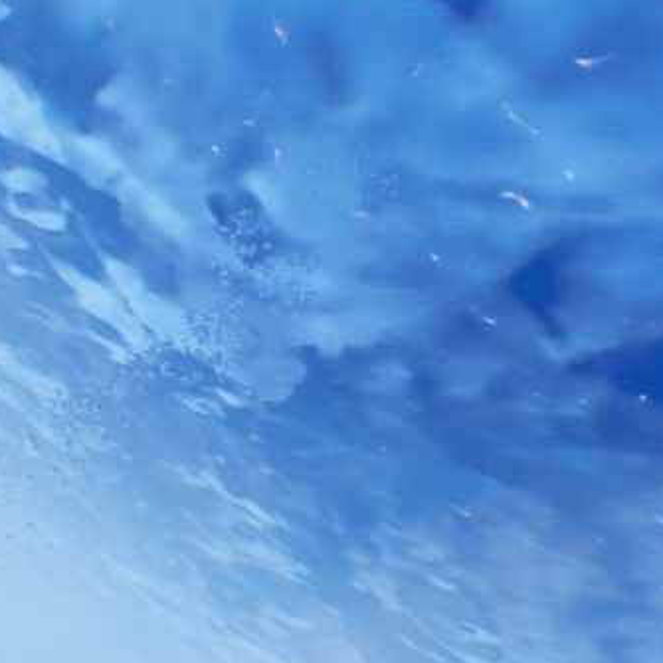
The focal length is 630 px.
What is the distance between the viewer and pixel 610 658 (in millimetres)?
13001

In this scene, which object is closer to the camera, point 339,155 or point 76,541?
point 339,155

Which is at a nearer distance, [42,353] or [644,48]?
[644,48]

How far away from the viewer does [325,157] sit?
30.0 feet

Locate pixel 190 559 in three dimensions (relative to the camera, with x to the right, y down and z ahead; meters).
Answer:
(-5.61, 9.22, 26.05)

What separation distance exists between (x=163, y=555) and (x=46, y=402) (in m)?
8.87

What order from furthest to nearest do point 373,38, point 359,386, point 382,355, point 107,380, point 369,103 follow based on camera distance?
point 107,380
point 359,386
point 382,355
point 369,103
point 373,38

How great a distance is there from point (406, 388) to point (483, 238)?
378 centimetres

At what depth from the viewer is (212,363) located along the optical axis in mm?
14865

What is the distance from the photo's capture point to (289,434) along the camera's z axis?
1488 centimetres

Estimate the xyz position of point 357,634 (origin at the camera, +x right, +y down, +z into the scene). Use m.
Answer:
(0.89, 9.89, 20.67)

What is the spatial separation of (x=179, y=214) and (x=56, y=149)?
3.19 metres

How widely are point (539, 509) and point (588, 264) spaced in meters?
5.45

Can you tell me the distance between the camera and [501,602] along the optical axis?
46.4ft

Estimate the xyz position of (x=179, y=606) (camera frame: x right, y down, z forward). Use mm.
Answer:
(-7631, 13949, 32656)

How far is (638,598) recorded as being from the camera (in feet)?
36.9

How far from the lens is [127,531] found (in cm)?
2895

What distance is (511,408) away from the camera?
1013 centimetres

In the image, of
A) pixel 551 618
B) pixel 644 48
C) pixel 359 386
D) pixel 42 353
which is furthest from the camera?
pixel 42 353

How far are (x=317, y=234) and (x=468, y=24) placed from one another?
13.8 ft

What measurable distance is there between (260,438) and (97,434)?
9.46 metres

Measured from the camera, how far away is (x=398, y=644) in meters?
19.2
